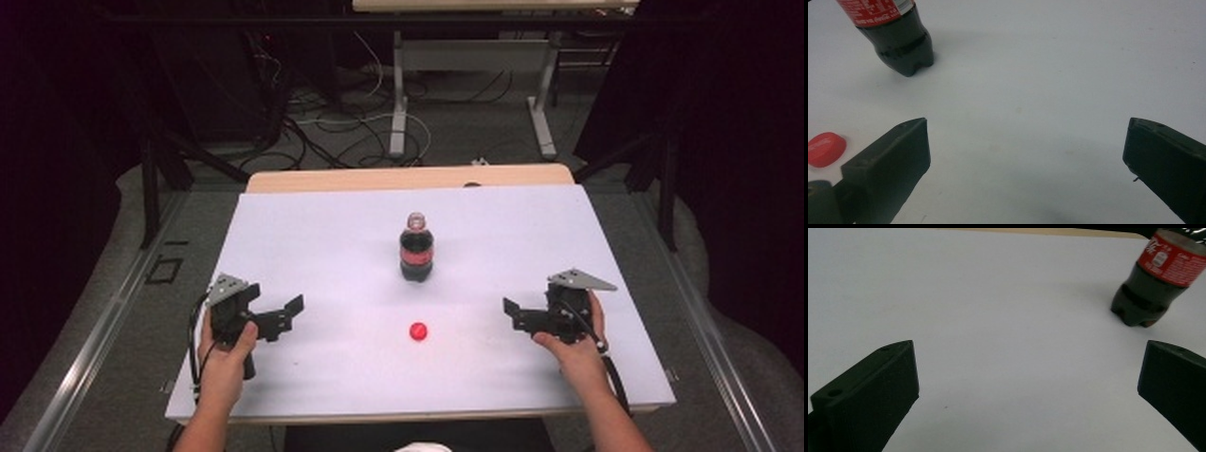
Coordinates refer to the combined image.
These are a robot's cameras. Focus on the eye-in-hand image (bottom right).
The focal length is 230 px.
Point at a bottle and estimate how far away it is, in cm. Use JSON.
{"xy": [1167, 269], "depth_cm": 23.5}
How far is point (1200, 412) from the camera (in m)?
0.071
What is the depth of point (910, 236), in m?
0.287
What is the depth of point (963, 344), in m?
0.199
